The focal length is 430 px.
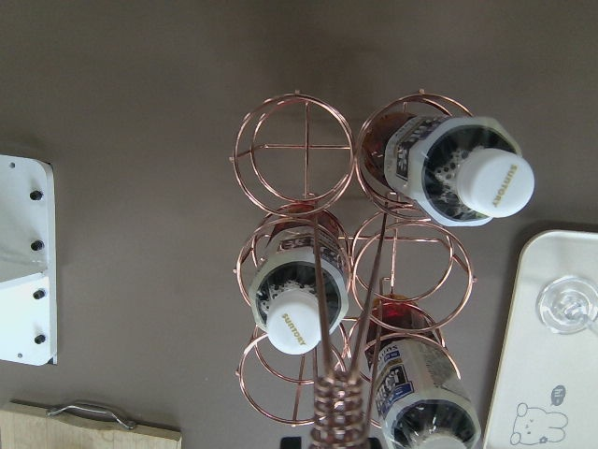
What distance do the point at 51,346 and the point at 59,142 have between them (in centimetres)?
25.0

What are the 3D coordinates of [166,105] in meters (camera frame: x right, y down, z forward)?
(-0.142, -0.130, 0.464)

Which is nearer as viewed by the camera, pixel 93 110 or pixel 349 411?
pixel 349 411

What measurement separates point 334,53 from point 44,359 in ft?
1.638

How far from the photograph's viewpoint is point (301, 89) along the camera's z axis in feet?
1.478

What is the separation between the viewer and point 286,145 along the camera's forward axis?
0.465m

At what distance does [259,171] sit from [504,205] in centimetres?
28.7

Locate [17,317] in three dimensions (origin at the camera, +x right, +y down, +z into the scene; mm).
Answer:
(-340, 109, 522)

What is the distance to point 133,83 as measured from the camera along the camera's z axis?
1.513 ft

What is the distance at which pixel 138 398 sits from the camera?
0.557 metres

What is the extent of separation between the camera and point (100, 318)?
20.98 inches

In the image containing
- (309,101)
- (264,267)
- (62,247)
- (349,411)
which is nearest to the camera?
(349,411)

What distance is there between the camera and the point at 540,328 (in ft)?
1.620

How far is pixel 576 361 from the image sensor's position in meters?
0.500

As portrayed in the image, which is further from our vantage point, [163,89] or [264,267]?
[163,89]

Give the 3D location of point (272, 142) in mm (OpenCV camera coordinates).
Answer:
(-29, -90, 466)

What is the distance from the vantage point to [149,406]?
559 millimetres

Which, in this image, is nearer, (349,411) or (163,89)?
(349,411)

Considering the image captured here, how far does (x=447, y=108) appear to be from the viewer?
1.453 feet

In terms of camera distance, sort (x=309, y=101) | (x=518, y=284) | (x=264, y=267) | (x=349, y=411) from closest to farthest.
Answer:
(x=349, y=411) → (x=264, y=267) → (x=309, y=101) → (x=518, y=284)

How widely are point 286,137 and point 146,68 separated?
0.163 m

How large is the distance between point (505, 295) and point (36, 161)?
543mm

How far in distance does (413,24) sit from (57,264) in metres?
0.478
